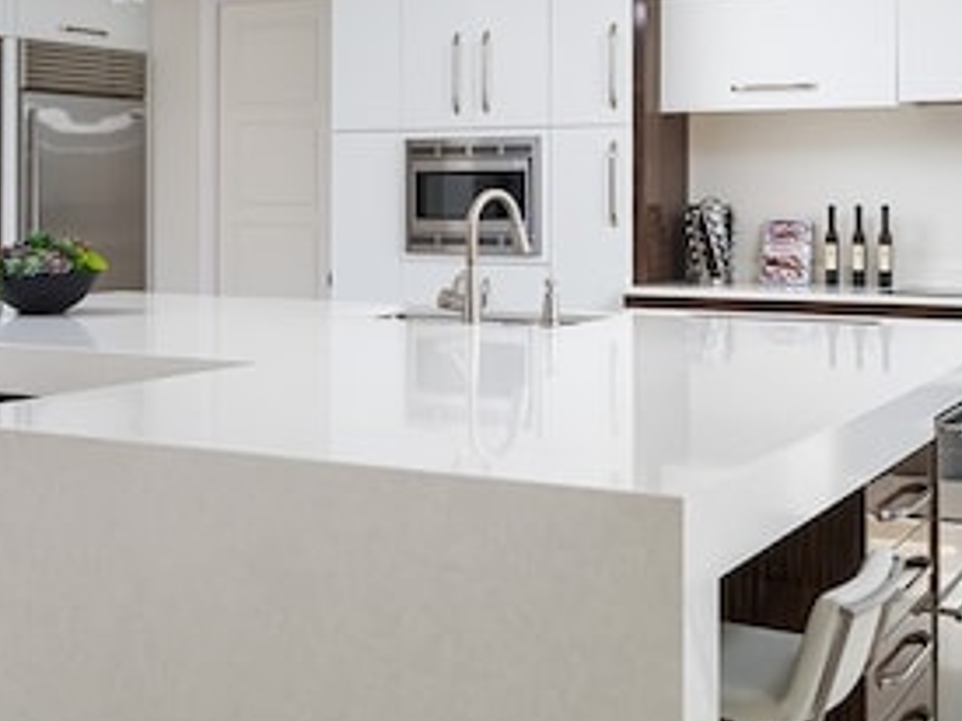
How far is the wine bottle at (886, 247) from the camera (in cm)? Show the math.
Endpoints: (885, 204), (885, 291)
Physical span ≈ 32.0 cm
Span in pixels = 291 - 204 = 87 px
Focal length ≈ 1490 px
Distance from the camera = focal length · physical span / span in pixels = 1490 · 32.0 / 87 = 548.0 cm
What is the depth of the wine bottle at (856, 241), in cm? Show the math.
Endpoints: (860, 204), (853, 289)
Physical span ≈ 31.5 cm
Span in pixels = √((860 - 853)² + (289 - 204)²) = 85 px
Distance from the camera = focal length · physical span / span in pixels = 1490 · 31.5 / 85 = 552.2 cm
